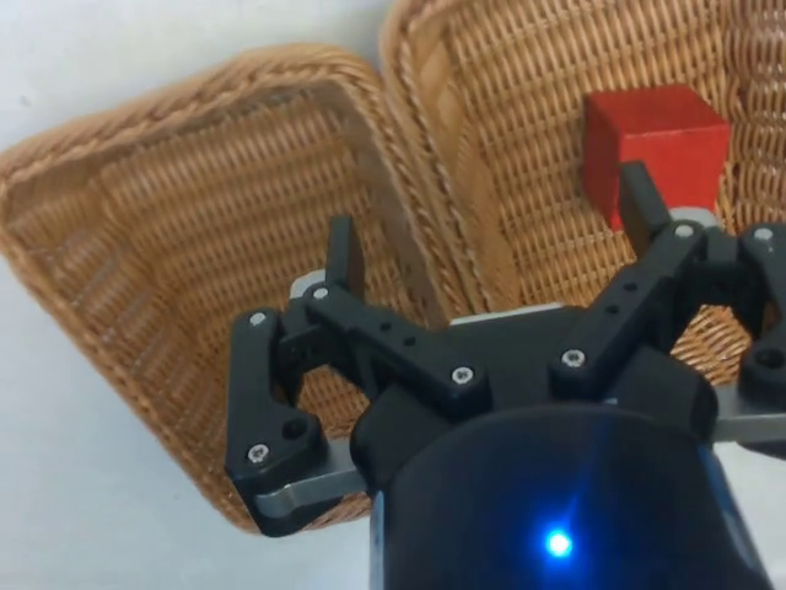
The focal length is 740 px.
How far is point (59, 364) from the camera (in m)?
0.479
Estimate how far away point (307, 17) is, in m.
0.356
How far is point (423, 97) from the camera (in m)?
0.321
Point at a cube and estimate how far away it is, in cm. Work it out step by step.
Location: (651, 138)
Edge pixels: (583, 164), (727, 149)
Span in pixels = √((727 − 583)² + (164 − 149)²) = 145 px
Physical span ≈ 7.2 cm
Depth = focal length × physical span ÷ span in pixels = 740 × 7.2 ÷ 145 = 36.7 cm
